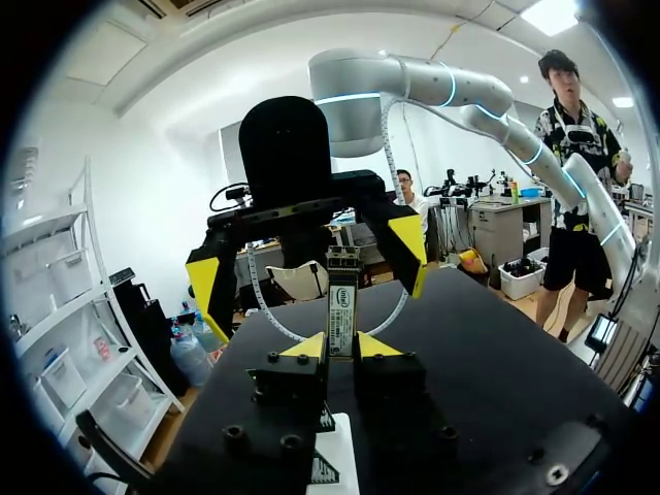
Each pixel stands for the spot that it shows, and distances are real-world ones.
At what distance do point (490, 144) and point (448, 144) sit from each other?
2.487 ft

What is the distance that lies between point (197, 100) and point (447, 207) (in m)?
3.14

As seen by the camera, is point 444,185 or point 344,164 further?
point 344,164

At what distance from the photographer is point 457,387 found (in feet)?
0.78

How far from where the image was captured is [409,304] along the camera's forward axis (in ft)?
1.65

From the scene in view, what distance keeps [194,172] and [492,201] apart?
12.070ft

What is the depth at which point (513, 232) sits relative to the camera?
4.878 ft

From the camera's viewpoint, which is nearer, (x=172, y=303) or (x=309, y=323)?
(x=309, y=323)

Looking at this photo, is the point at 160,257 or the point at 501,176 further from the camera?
the point at 501,176

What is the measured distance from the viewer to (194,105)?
1646 millimetres

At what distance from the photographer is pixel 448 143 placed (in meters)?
2.56

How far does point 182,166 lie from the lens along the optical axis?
82.16 inches

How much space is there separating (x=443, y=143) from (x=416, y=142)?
423mm

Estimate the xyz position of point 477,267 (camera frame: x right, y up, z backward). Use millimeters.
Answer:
(1081, -121, -1454)

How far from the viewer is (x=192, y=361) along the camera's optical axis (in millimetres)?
1148

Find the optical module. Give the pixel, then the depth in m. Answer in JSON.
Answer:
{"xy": [341, 303], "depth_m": 0.108}

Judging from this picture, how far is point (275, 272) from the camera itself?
1618 millimetres

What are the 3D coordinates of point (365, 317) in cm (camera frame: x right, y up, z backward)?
(6.1, -15.5, -50.2)
